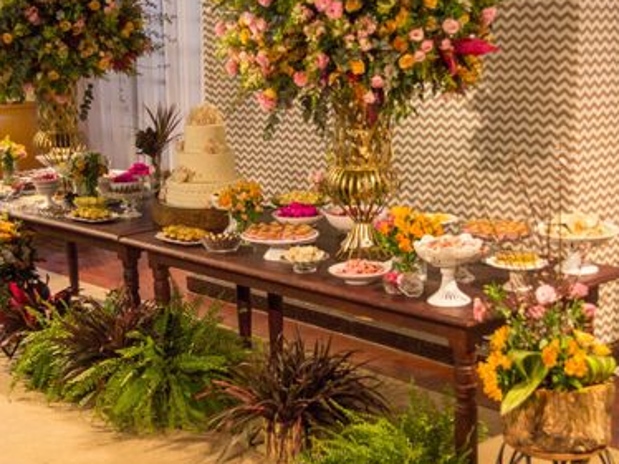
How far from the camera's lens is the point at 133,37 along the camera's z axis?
239 inches

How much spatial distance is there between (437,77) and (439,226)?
0.61 meters

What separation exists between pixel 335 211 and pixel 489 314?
48.3 inches

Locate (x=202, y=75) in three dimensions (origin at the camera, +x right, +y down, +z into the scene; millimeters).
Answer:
(-802, -1176, 7793)

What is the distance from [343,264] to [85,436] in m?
1.49

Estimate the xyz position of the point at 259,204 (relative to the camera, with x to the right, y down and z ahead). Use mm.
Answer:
(-227, -123, 4661)

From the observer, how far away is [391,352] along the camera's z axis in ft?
19.0

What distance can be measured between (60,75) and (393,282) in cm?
290

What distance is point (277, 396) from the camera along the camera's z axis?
4.28 meters

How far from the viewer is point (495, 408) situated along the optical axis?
486 cm

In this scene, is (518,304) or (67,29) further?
(67,29)

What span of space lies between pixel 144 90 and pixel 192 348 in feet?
13.4

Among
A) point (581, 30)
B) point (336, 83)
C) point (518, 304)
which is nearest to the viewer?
point (518, 304)

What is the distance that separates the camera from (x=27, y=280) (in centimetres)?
596

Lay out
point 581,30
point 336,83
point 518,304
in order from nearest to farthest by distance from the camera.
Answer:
1. point 518,304
2. point 336,83
3. point 581,30

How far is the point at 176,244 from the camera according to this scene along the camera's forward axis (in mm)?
4735

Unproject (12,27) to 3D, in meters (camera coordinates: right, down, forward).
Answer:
(-1.63, -1.12, 5.69)

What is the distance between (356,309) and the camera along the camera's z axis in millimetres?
3836

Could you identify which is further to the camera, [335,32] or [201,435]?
[201,435]

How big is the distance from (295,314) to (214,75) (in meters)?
1.83

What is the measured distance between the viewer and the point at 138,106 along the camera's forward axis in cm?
862

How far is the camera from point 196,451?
14.5 feet

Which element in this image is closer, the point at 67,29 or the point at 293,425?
the point at 293,425
